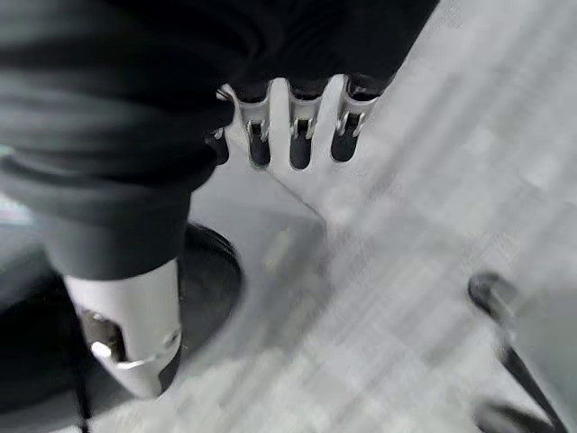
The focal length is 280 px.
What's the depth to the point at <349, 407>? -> 27.1 in
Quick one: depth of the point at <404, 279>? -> 24.8 in
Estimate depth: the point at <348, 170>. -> 28.5 in
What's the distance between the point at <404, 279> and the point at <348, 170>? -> 11.5 in
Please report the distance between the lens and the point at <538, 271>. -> 19.8 in
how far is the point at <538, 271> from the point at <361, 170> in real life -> 15.4 in
